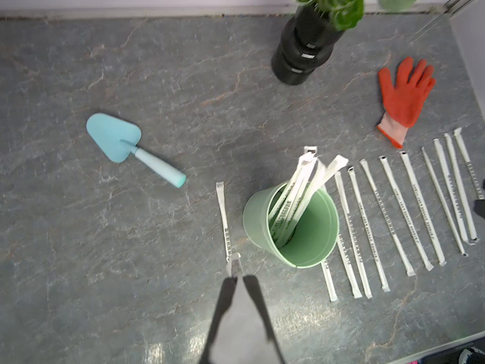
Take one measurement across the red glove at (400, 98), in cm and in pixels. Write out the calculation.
Physical size: about 10.5 cm
Endpoints: (381, 89), (421, 109)
Size in pixels = sqrt((421 - 381)^2 + (109 - 89)^2) = 45 px
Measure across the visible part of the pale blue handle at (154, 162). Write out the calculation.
Physical size: about 11.0 cm
Endpoints: (135, 148), (183, 183)
Size in pixels = sqrt((183 - 135)^2 + (183 - 148)^2) = 59 px
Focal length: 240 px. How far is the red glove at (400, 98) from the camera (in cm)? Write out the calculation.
Depth = focal length * physical size / size in pixels = 240 * 10.5 / 45 = 56.0 cm
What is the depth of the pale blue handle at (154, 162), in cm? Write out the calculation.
Depth = focal length * physical size / size in pixels = 240 * 11.0 / 59 = 44.7 cm
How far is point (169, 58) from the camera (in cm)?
51.6
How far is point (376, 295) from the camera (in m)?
0.478
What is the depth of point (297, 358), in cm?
43.4
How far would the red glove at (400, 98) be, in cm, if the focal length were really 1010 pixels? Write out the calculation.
Depth = focal length * physical size / size in pixels = 1010 * 10.5 / 45 = 235.7 cm
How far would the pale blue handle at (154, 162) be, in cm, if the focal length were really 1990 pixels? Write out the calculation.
Depth = focal length * physical size / size in pixels = 1990 * 11.0 / 59 = 371.0 cm
